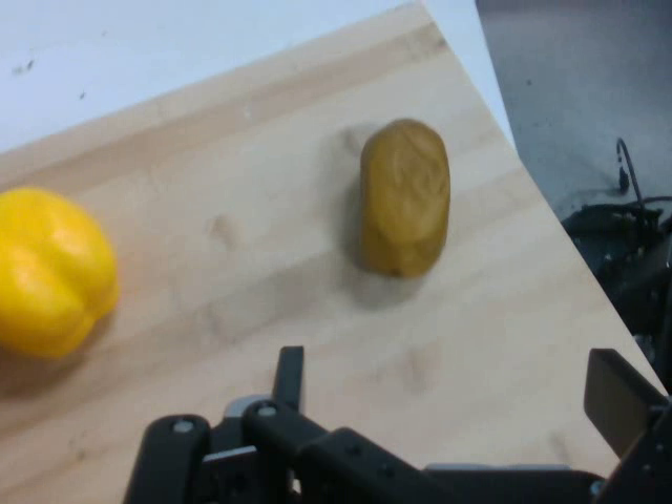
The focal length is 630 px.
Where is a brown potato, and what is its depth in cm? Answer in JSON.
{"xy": [405, 196], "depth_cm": 32.7}
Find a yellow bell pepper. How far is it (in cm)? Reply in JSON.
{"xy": [48, 273], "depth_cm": 29.4}
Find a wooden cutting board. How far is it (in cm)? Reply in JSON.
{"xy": [252, 261], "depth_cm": 37.0}
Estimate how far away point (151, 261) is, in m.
0.367
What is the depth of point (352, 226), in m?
0.380
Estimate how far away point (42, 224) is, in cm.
29.8
